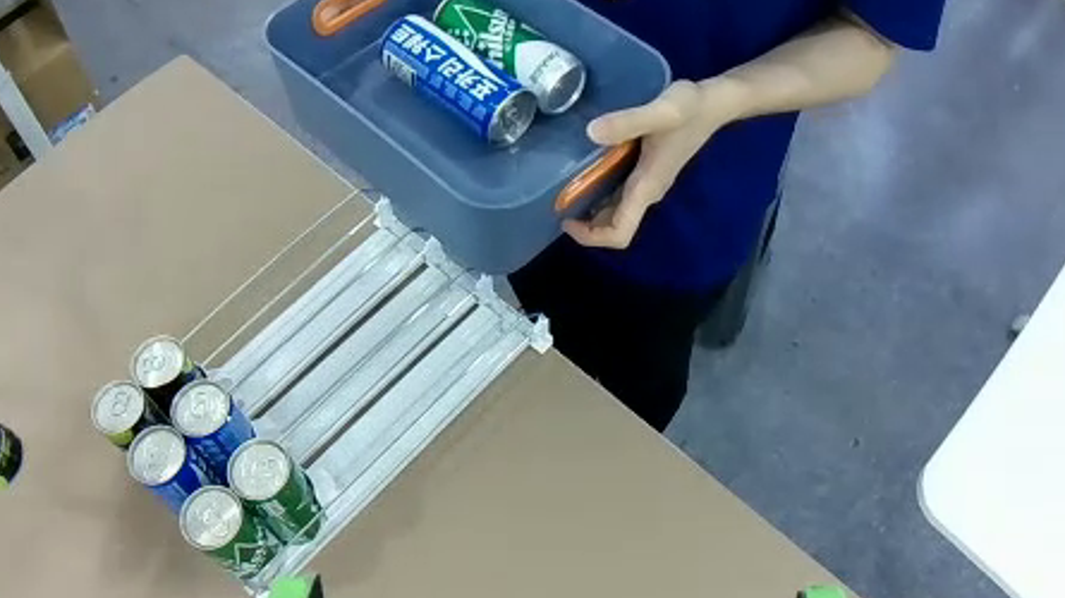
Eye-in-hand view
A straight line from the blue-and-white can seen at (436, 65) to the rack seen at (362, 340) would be 314 millimetres long.
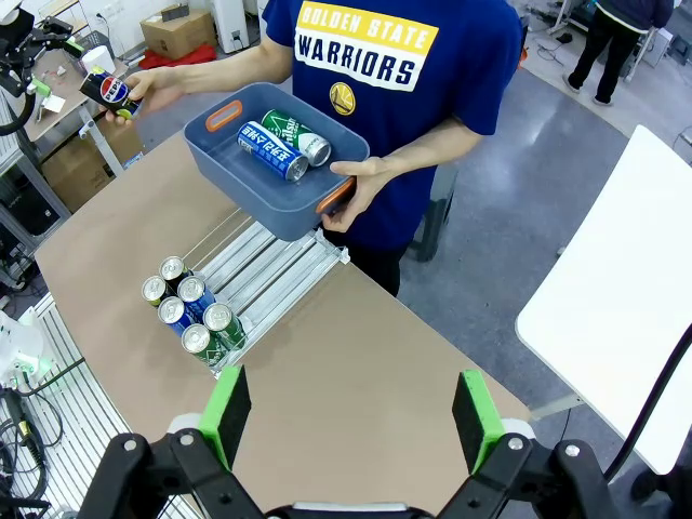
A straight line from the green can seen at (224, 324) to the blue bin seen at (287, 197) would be 241 millimetres long.
